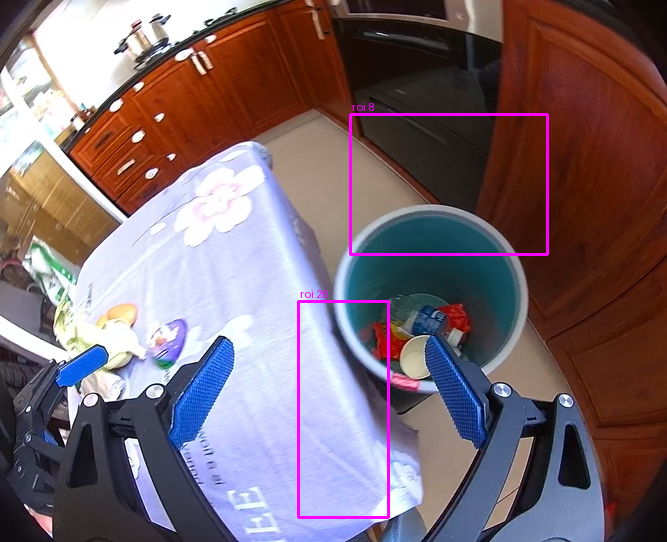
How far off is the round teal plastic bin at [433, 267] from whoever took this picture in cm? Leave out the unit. 41.6
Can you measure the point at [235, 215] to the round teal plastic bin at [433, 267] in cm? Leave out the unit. 32.8
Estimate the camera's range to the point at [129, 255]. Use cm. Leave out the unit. 37.2
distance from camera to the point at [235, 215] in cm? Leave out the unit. 33.0
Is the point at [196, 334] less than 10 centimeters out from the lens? No
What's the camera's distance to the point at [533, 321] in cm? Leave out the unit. 48.1
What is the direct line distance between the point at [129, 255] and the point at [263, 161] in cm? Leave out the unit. 30.9
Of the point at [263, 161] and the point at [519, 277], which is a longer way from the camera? point at [263, 161]
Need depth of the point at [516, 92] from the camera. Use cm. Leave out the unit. 23.8
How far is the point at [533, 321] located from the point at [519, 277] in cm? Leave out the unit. 39.5
